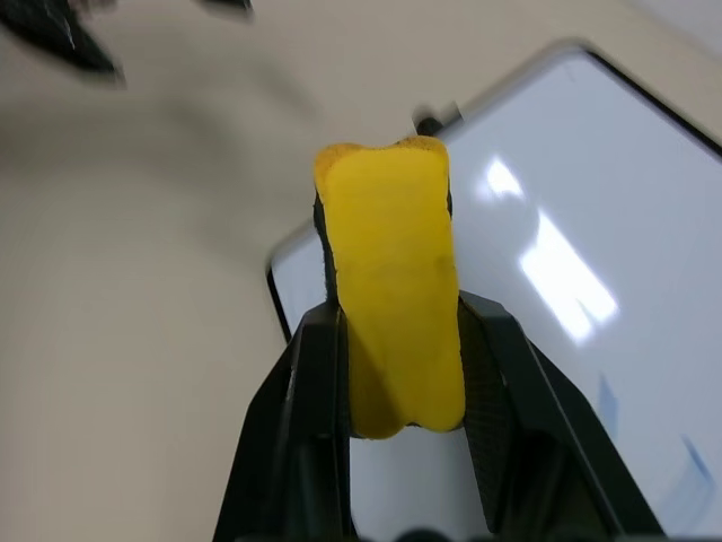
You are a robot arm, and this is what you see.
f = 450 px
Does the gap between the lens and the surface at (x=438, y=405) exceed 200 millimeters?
nope

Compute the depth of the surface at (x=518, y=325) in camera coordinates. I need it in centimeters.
Depth: 7.9 centimeters.

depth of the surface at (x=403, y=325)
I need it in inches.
3.5 inches.

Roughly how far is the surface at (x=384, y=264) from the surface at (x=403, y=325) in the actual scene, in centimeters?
They're about 1.3 centimeters apart.

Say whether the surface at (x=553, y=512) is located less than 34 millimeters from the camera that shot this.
nope

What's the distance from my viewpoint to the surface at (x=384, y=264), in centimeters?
Estimated at 9.1 centimeters.

